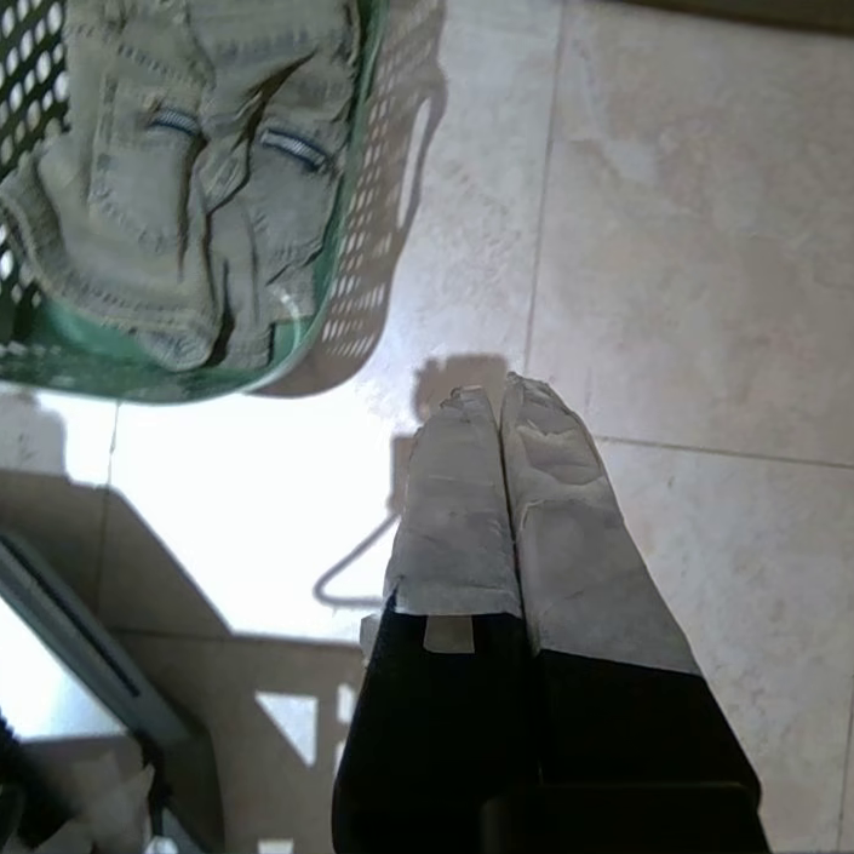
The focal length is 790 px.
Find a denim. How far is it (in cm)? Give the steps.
Position in the image: (162, 207)
Edge pixels: (42, 145), (333, 197)
Size in pixels = √((333 - 42)² + (197 - 145)²) = 296 px
True size ≈ 21.4 cm
Distance = focal length · true size / size in pixels = 790 · 21.4 / 296 = 57.1 cm
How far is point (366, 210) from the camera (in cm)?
68.0
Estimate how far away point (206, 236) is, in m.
0.608
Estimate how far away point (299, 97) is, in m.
0.608
